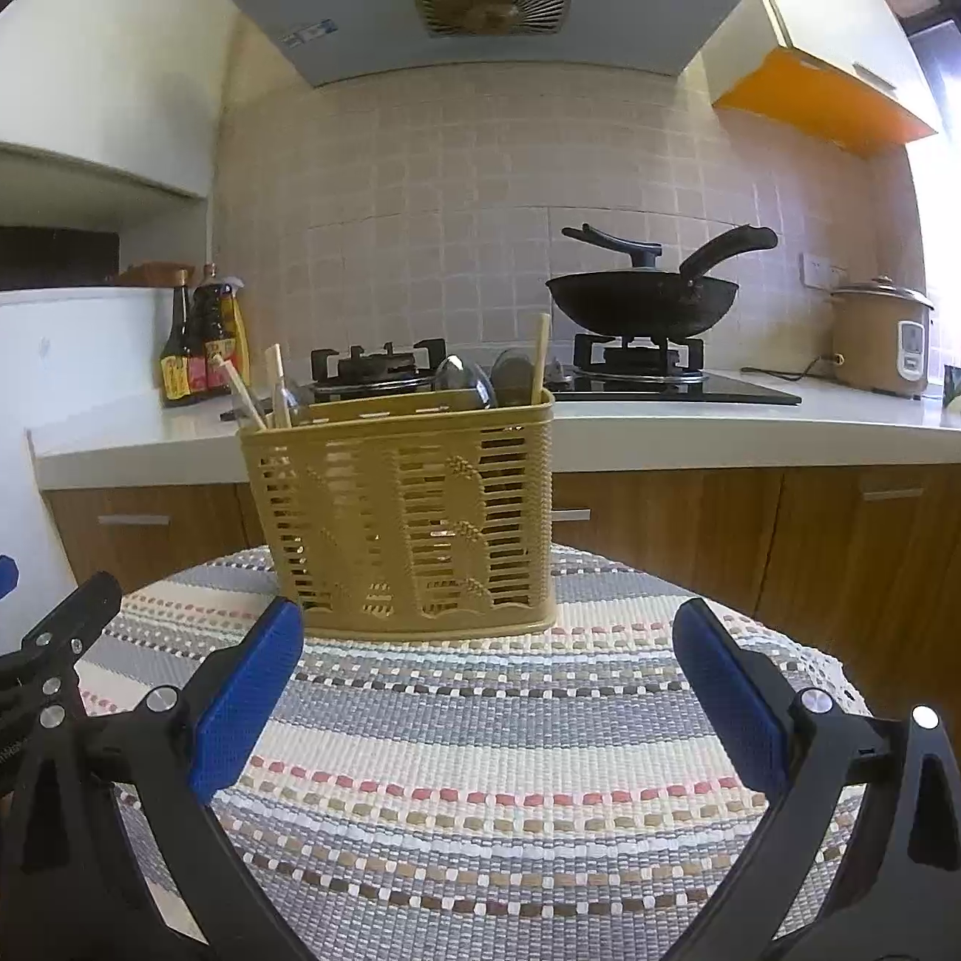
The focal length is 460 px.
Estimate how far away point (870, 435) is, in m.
0.382
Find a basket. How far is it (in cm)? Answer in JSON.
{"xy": [404, 511], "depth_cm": 24.8}
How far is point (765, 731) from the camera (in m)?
0.062
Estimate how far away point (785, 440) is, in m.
0.388
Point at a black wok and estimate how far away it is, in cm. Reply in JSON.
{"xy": [642, 301], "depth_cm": 55.6}
